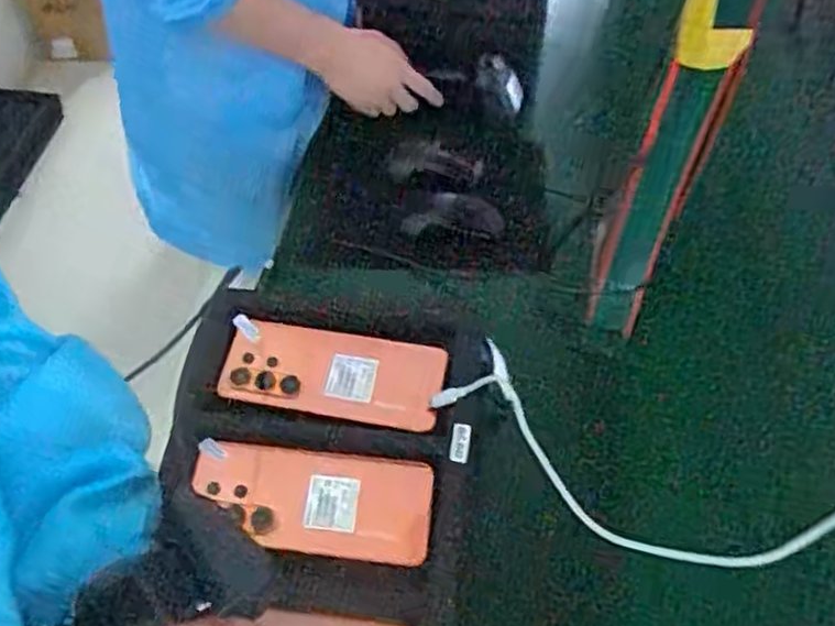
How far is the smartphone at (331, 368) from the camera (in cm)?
60.0
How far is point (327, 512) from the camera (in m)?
0.541
